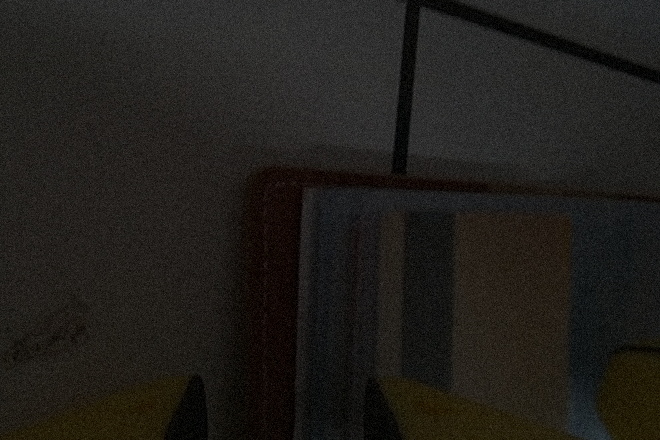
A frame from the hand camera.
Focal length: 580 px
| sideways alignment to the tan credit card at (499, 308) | Right by 4.6 centimeters |
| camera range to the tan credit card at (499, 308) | 12.3 centimeters |
